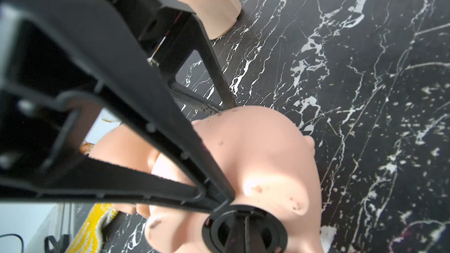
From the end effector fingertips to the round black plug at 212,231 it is 0.7 in.
